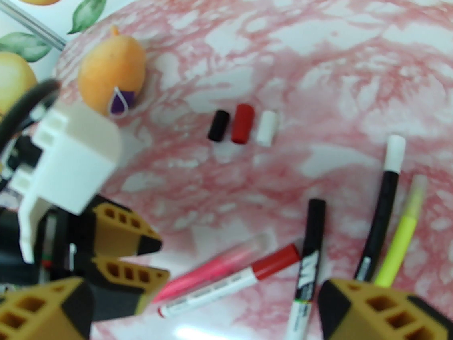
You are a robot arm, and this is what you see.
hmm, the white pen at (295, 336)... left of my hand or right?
right

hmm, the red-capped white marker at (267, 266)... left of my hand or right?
right

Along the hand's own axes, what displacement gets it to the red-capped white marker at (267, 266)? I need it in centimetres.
right by 4.5 centimetres, down by 7.2 centimetres and forward by 8.2 centimetres

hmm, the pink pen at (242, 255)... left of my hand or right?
right

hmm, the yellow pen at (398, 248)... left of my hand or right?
right

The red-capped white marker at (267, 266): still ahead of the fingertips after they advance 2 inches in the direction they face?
yep

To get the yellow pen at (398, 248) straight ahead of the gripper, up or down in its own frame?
down

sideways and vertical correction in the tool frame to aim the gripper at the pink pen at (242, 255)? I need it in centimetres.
right by 2.8 centimetres and down by 7.6 centimetres

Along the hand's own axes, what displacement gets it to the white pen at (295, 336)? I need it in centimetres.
right by 6.6 centimetres, down by 10.2 centimetres and forward by 3.0 centimetres

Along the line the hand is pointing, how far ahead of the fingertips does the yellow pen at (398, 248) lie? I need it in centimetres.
about 4.8 centimetres

